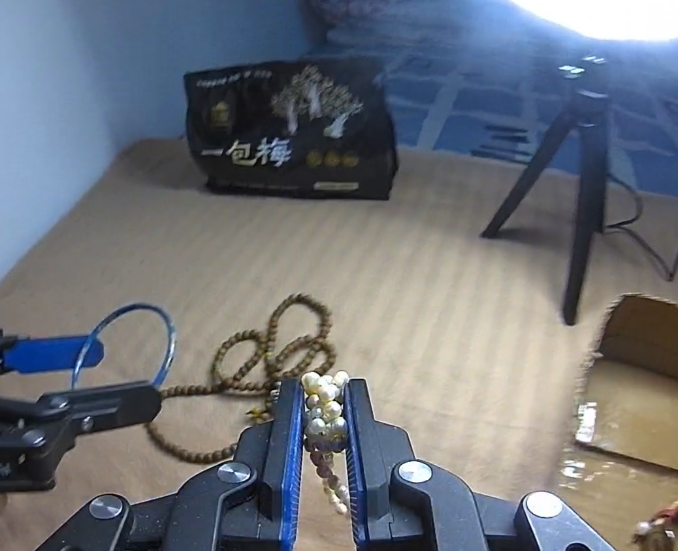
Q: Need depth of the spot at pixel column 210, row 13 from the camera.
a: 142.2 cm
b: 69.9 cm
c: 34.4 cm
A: b
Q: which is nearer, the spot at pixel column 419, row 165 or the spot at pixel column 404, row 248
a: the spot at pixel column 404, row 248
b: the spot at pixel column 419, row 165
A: a
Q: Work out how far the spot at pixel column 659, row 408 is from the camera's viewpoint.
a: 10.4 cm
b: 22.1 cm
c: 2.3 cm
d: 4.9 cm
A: b
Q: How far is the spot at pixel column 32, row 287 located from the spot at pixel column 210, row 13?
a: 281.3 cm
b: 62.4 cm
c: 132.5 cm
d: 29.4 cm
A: b
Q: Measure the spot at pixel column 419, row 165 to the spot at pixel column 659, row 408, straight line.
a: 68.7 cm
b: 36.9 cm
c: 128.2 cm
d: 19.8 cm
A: b
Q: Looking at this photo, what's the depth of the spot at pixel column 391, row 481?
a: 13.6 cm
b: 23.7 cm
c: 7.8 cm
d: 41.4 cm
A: c
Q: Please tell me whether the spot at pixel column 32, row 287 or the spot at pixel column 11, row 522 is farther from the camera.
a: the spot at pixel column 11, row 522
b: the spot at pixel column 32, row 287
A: b
